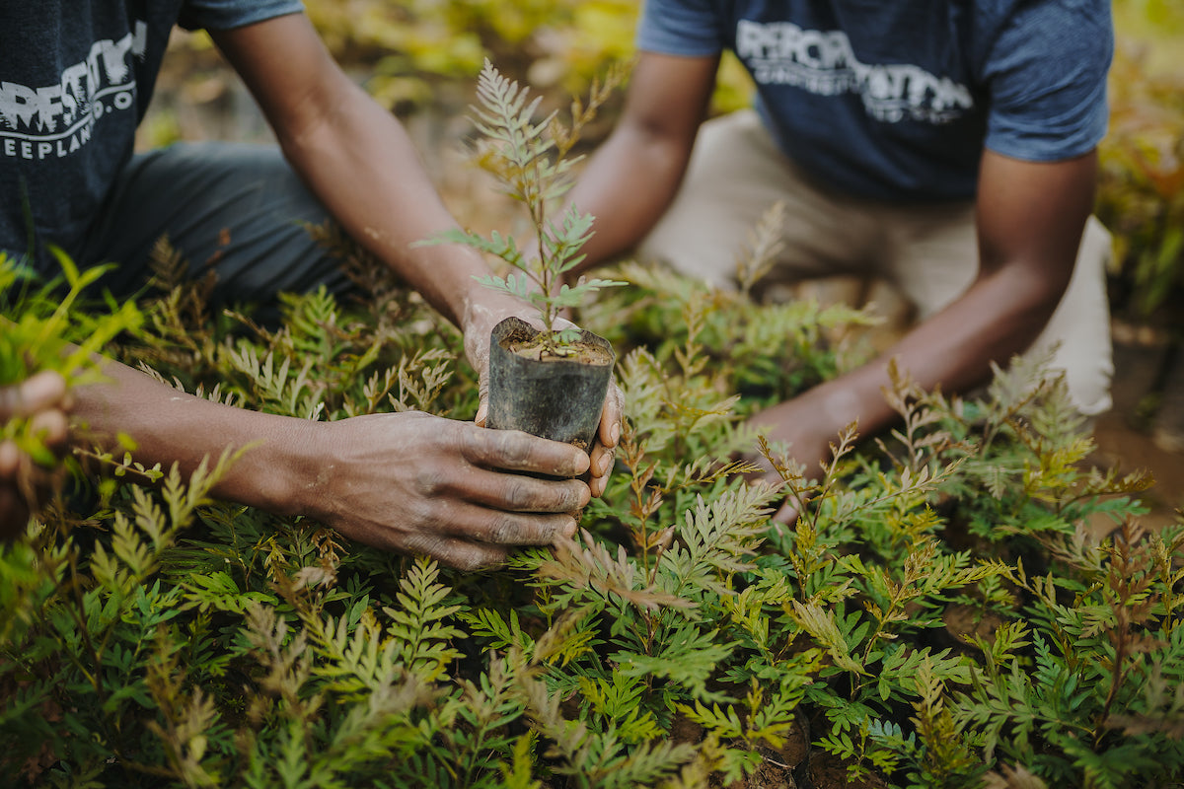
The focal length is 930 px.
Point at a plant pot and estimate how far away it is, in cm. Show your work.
Pixel: (547, 385)
Edges: (489, 360), (603, 407)
Span in pixels = sqrt((603 - 489)**2 + (407 - 360)**2) = 123 px
True span ~ 7.1 cm
Distance from the camera = focal length * true span / span in pixels = 930 * 7.1 / 123 = 53.7 cm
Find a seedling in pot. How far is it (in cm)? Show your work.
Pixel: (539, 266)
Edges: (525, 89), (553, 437)
Span in pixels = sqrt((553 - 525)**2 + (437 - 89)**2) = 349 px
True span ~ 19.5 cm
Distance from the camera = focal length * true span / span in pixels = 930 * 19.5 / 349 = 52.0 cm
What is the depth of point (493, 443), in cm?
54.4
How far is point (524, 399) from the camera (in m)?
0.532
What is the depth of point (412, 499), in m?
0.561
